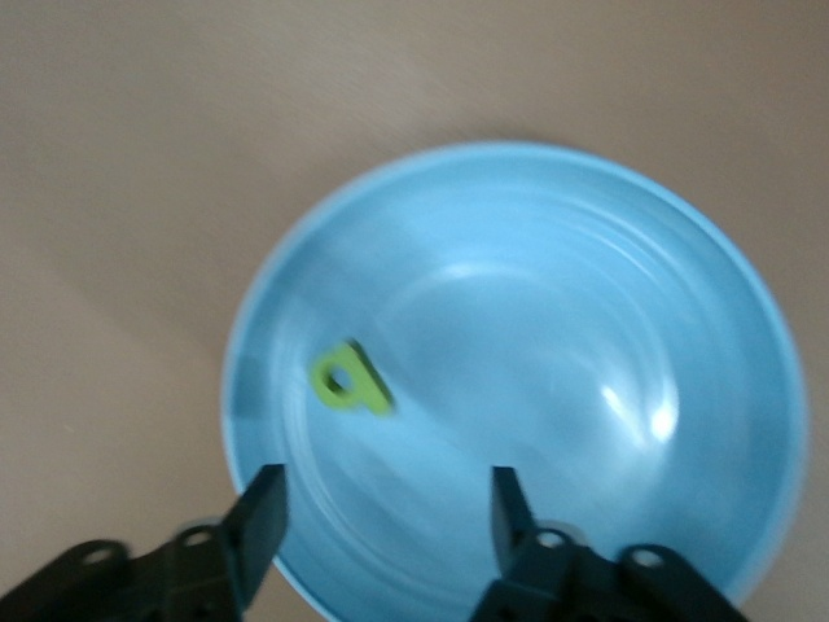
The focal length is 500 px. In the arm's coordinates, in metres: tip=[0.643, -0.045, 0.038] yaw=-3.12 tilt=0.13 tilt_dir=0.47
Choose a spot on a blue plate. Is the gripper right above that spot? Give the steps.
Blue plate: at (560, 324)
Going straight down, the gripper lands at: (405, 454)
Gap right in the picture ≈ 0.060 m
Gap up in the picture ≈ 0.054 m
Picture right, in the arm's axes = (cos(yaw), sin(yaw)) = (cos(-3.12), sin(-3.12)) = (-1.000, -0.022)
Picture up, in the arm's axes = (-sin(yaw), cos(yaw)) = (0.022, -1.000)
Move = gap right * picture right + gap up * picture up = 0.060 * (-1.000, -0.022) + 0.054 * (0.022, -1.000) = (-0.059, -0.055) m
New position = tip + move = (0.643, -0.045) + (-0.059, -0.055) = (0.584, -0.100) m
Distance to move = sqrt((-0.059)^2 + (-0.055)^2) = 0.081 m
Lined up (within 0.02 m)? 0.081 >= 0.02, so no
